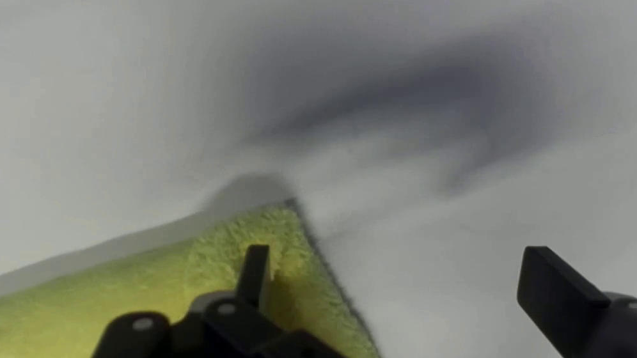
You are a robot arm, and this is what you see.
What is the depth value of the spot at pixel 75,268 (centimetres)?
21.6 cm
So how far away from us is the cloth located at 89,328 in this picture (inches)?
7.8 in
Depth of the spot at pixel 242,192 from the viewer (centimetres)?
21.0 cm
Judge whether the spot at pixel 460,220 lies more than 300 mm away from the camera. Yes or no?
no
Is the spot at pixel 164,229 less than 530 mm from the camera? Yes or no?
yes
